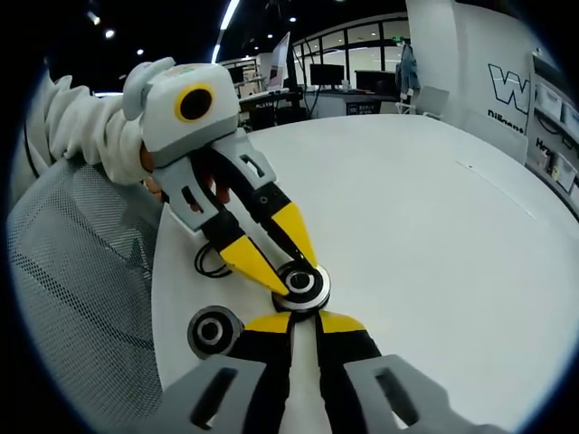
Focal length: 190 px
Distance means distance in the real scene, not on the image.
The straight-line distance between the spot at pixel (213, 352) and the spot at pixel (410, 159) is 39.6 cm.
The distance separating the spot at pixel (351, 279) and the spot at pixel (352, 179) is roughly 16.0 cm.
Along the camera's viewing axis, the spot at pixel (371, 277) is 14.3 cm out.
From where the picture was taken, the spot at pixel (410, 159) is about 30.7 cm away.
The picture puts the spot at pixel (201, 206) at a depth of 11.6 cm.
